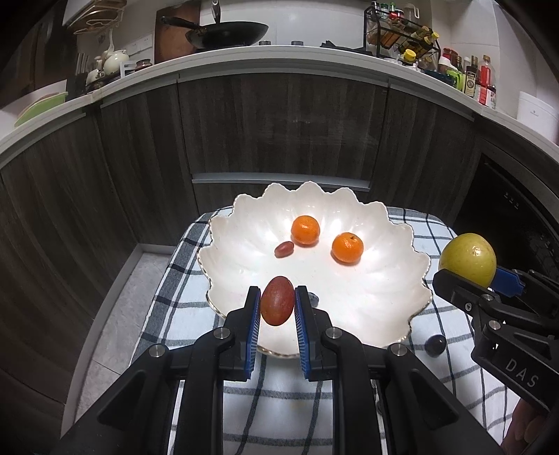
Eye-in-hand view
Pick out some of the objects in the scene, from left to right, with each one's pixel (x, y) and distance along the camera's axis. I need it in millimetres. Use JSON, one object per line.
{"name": "white scalloped bowl", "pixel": [375, 299], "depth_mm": 252}
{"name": "dark blueberry", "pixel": [436, 344], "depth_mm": 183}

